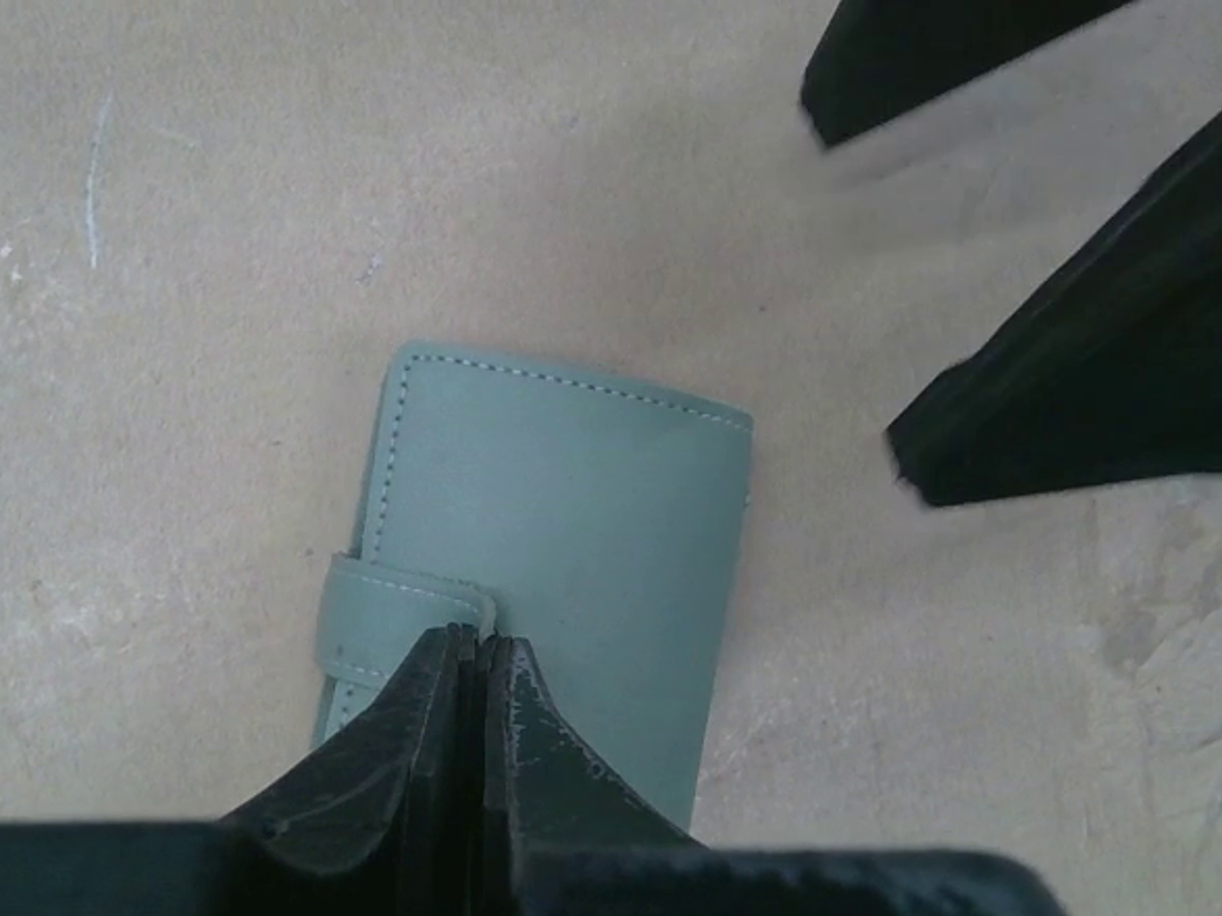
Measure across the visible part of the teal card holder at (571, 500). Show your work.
Physical span ≈ 7.1 cm
Edge pixels: (354, 538), (724, 617)
Span in pixels = sqrt((724 - 354)^2 + (617 - 538)^2) = 378 px
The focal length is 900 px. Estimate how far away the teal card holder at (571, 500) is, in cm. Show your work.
Distance = focal length * physical span / span in pixels = 900 * 7.1 / 378 = 16.9 cm
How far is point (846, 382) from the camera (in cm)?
20.3
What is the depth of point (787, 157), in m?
0.202
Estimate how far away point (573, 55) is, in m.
0.197
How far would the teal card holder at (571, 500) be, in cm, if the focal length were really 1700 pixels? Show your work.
Distance = focal length * physical span / span in pixels = 1700 * 7.1 / 378 = 31.9 cm
